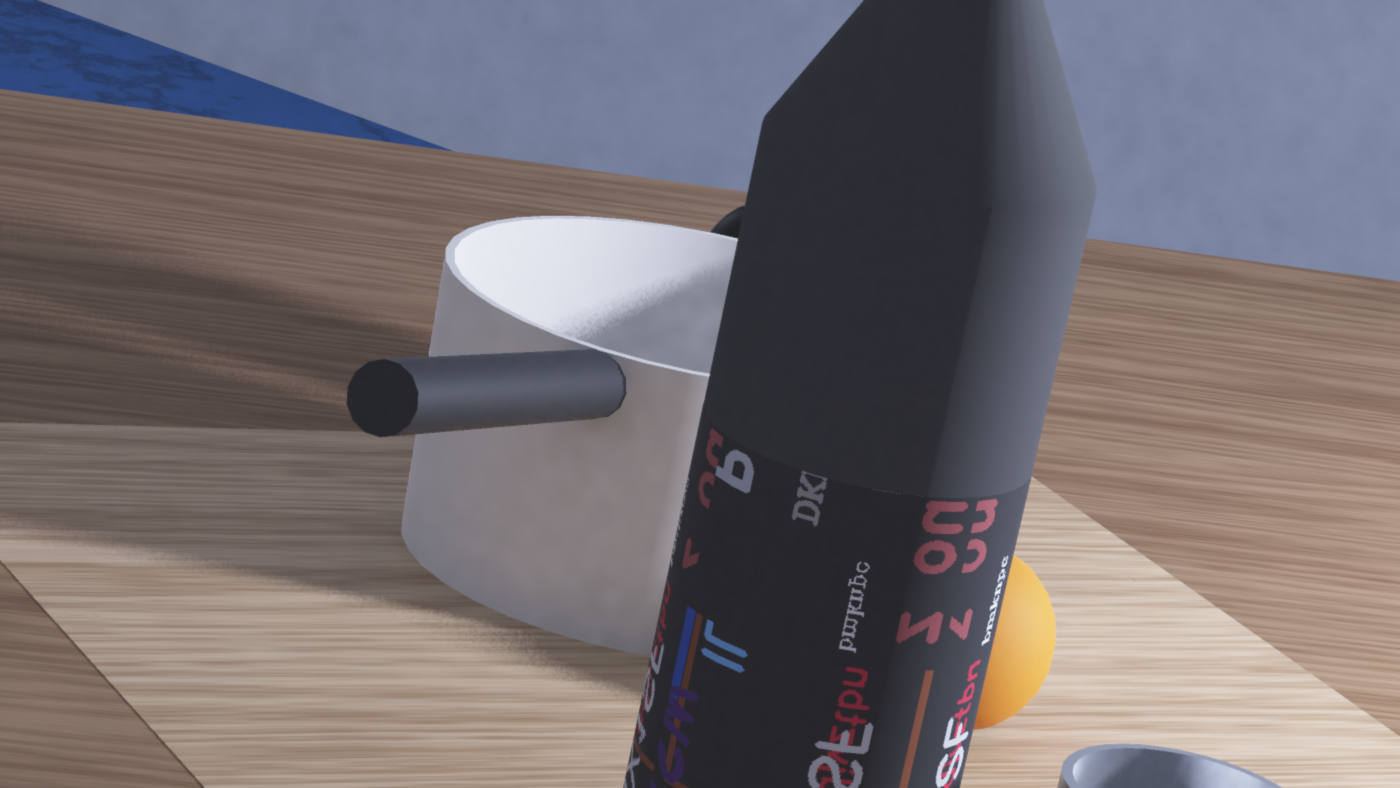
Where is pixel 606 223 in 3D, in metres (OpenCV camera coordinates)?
(-0.032, -0.058, 1.656)

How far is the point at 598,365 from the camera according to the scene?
1490 mm

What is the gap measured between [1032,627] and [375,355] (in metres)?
0.367

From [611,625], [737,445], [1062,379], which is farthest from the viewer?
[1062,379]

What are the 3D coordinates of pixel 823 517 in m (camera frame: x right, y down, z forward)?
(0.031, 0.031, 1.234)

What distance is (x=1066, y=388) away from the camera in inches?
75.55

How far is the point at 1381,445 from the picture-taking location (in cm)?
193.1

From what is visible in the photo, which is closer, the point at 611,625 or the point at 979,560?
the point at 979,560

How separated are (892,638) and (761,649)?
34 mm

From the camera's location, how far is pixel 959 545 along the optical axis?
4.079ft

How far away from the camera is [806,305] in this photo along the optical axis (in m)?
1.225

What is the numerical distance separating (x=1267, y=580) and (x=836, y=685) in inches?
20.38

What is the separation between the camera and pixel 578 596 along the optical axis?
60.32 inches

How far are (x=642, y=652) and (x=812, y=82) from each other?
344mm

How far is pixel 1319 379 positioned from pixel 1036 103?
80.5 cm

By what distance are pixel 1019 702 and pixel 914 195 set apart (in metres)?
0.337

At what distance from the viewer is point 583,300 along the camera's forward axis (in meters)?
1.662

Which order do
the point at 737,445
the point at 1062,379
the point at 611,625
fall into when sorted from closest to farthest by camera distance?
the point at 737,445
the point at 611,625
the point at 1062,379

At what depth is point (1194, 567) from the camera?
1733 millimetres

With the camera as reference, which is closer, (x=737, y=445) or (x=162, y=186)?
(x=737, y=445)

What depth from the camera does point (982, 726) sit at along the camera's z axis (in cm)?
151.3

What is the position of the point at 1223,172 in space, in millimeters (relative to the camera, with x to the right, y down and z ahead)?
(496, -210, 4601)
